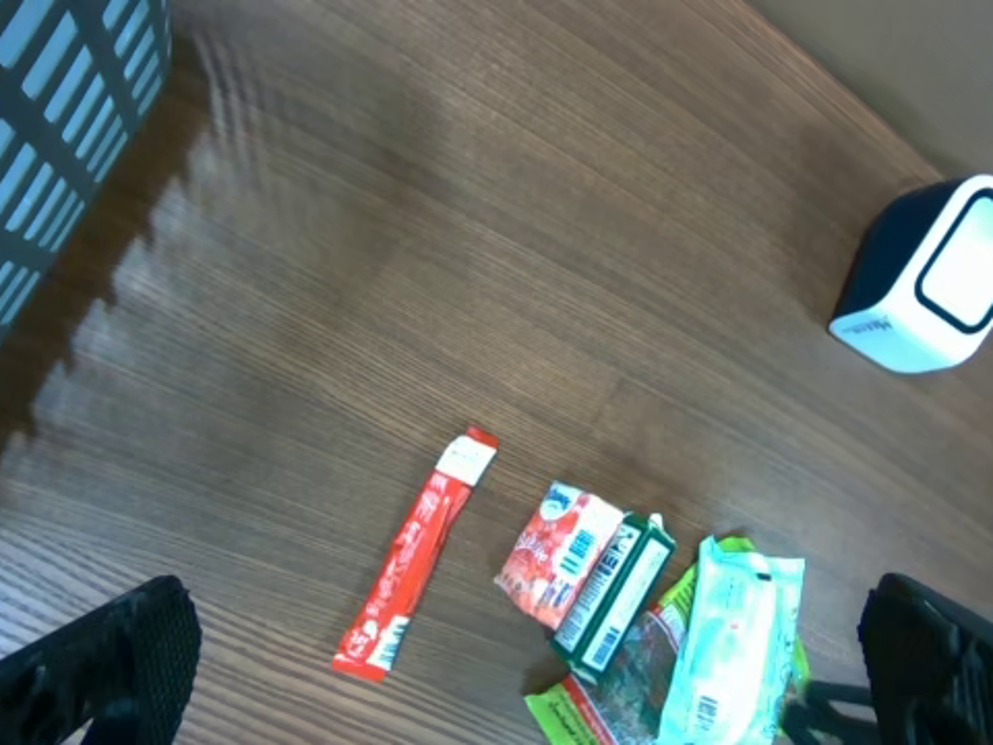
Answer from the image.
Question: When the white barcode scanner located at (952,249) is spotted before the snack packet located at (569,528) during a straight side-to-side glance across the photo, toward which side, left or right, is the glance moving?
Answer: left

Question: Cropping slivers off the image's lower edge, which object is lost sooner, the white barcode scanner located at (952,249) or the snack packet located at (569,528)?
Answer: the snack packet

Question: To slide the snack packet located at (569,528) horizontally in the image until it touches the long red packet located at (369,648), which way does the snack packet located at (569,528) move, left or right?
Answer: left

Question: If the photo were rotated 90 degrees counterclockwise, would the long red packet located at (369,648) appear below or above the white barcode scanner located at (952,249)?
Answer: below

